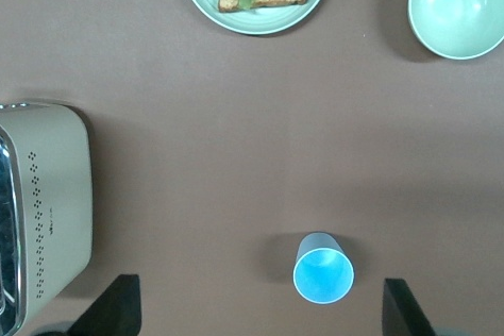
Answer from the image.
Which direction, right or left from the camera's perspective, does the toaster travel if someone pushes it directly toward the cup? Answer: Right
Counting pixel columns from the left edge, does the cup sit in a lower-numbered column than the toaster? Answer: No
